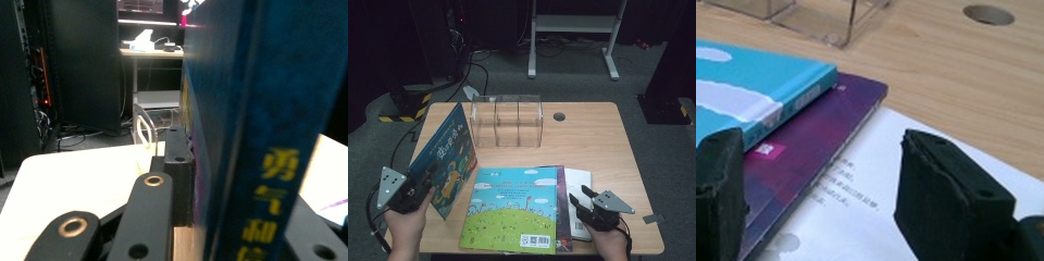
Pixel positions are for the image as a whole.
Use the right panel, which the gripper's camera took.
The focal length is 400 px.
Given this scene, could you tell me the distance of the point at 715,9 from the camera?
0.38m

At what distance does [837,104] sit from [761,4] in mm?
235

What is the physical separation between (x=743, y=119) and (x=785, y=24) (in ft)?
0.73

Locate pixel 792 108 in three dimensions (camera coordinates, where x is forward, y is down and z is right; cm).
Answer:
(18.3, -1.0, -3.6)

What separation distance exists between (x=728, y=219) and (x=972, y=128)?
230mm

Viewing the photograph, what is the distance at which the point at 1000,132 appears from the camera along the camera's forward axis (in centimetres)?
28.7

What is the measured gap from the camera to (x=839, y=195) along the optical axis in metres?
0.17

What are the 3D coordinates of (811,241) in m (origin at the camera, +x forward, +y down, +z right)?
(0.147, 0.041, -0.022)

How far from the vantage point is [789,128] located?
7.19 inches

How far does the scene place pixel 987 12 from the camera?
0.45m

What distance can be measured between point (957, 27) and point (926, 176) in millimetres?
346

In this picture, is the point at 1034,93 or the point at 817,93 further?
the point at 1034,93

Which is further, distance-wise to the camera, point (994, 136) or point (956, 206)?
point (994, 136)

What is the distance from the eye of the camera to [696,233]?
6.8cm

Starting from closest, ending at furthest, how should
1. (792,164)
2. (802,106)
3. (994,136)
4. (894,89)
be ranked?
(792,164) < (802,106) < (994,136) < (894,89)

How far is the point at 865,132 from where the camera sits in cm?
20.1

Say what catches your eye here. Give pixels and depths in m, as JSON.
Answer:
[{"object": "white book", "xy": [879, 241], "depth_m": 0.154}, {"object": "purple book", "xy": [819, 134], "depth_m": 0.182}]

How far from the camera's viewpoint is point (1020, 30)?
0.42 meters
